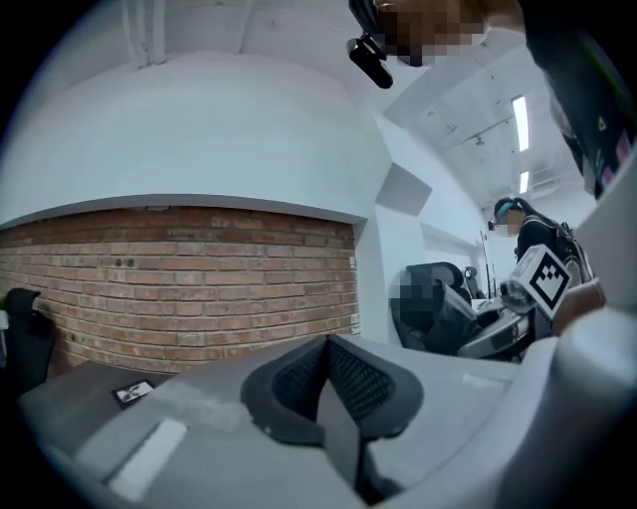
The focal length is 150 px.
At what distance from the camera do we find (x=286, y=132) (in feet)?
1.96

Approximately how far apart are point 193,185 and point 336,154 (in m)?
0.68

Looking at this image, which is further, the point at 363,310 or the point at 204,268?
the point at 363,310

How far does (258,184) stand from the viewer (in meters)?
0.50

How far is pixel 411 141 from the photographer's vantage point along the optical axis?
759mm

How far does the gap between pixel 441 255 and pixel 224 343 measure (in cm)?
182.0

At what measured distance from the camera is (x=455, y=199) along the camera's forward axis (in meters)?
1.47

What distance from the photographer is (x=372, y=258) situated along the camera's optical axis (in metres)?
0.70

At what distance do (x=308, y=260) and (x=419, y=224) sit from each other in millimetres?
736

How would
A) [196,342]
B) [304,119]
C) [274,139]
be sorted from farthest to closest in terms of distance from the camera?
[304,119], [274,139], [196,342]

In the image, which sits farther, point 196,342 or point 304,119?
point 304,119

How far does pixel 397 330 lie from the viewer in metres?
0.55

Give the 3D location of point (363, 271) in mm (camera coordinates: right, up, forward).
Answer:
(223, -79, 752)

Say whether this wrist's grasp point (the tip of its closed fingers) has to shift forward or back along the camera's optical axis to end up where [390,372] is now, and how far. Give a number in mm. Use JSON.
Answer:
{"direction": "back", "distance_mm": 55}

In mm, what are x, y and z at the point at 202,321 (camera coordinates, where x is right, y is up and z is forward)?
(-442, -245, 453)

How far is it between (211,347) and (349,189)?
0.92 metres

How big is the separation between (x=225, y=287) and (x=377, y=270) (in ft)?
2.14

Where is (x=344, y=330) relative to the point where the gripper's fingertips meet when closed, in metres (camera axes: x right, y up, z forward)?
(0.115, -0.320, 0.595)

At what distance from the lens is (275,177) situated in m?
0.54

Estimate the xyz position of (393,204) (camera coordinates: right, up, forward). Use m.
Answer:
(0.390, 0.279, 0.730)

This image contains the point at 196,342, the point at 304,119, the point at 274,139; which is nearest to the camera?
the point at 196,342

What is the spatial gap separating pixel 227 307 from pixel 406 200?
100.3 cm

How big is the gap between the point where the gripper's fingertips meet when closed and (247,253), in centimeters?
56.2

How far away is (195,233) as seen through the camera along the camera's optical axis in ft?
1.62

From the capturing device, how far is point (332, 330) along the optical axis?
2.224 feet

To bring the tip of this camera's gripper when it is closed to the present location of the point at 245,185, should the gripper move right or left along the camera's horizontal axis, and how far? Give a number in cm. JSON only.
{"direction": "left", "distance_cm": 27.9}

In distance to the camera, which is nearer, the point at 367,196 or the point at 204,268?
the point at 204,268
